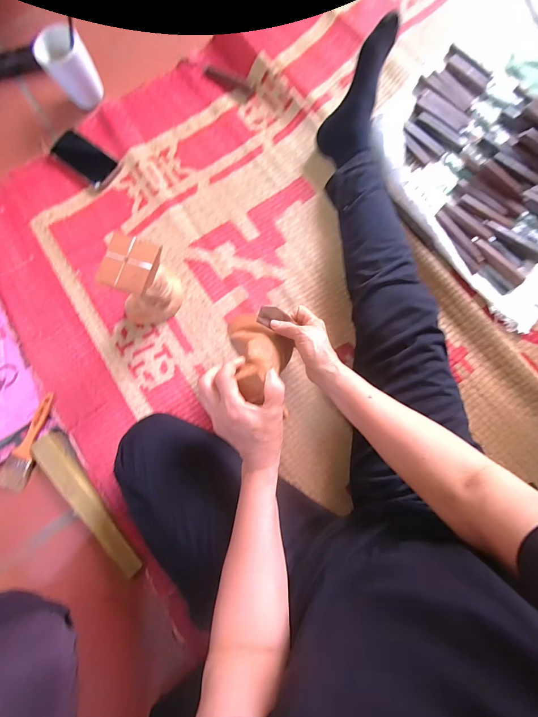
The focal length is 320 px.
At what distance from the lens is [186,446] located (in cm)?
44.4

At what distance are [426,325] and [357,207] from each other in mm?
247

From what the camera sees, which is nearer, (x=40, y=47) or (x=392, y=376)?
(x=392, y=376)

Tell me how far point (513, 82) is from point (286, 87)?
429 millimetres

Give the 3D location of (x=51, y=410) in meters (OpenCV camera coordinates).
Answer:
(-0.389, 0.094, 0.568)

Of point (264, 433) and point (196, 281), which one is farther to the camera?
point (196, 281)

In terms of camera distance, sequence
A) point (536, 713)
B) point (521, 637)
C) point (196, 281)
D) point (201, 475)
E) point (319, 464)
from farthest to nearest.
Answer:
point (196, 281), point (319, 464), point (201, 475), point (521, 637), point (536, 713)

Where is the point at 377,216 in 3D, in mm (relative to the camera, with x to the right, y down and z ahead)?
(181, -237, 529)

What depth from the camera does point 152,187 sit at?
2.081ft

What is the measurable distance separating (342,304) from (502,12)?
670mm

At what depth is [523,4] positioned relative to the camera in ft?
2.044

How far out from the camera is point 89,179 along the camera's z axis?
25.33 inches

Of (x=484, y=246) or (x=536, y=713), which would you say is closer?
(x=536, y=713)

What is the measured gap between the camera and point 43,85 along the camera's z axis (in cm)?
69.0

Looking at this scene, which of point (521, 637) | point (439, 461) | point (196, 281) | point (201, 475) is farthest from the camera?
point (196, 281)

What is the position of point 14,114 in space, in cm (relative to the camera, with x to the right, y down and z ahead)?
(-53.8, -51.6, 67.0)

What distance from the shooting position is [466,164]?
587mm

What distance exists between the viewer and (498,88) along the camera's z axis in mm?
608

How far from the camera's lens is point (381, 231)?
1.705ft

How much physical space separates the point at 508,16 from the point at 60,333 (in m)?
1.068

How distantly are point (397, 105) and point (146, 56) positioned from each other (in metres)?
0.535

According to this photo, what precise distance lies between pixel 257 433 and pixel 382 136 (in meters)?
0.554

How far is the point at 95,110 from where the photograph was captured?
0.653 metres
